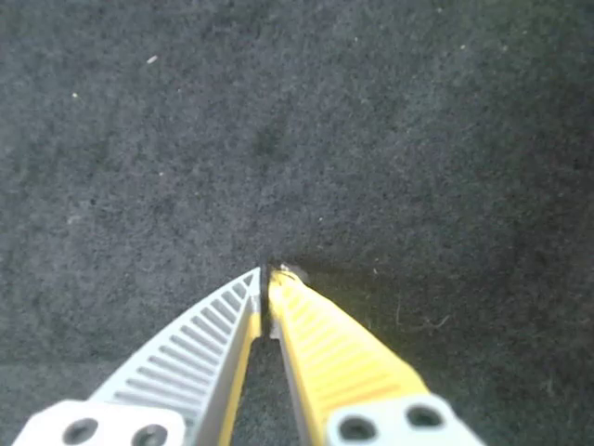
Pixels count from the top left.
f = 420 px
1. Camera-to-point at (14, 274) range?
13.0 cm
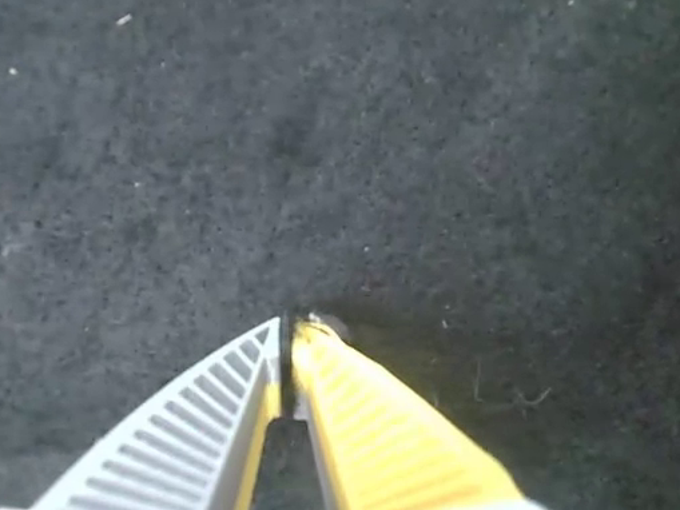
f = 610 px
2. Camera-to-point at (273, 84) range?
11.7 cm
